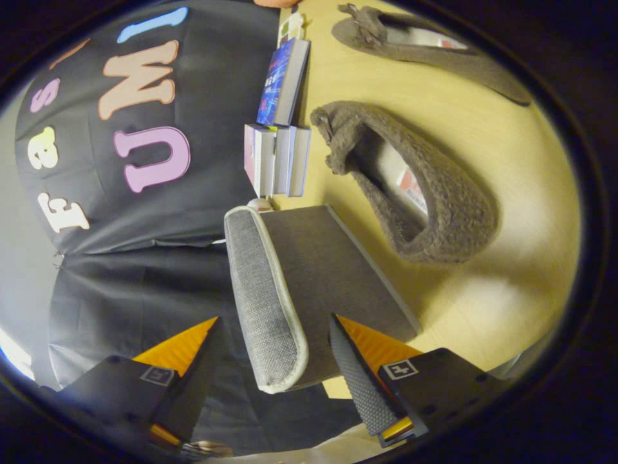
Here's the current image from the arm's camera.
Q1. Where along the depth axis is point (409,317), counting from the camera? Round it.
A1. 21 cm.

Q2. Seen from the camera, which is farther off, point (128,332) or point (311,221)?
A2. Point (128,332).

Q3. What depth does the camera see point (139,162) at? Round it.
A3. 63 cm.

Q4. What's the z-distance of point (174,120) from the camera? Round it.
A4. 58 cm.

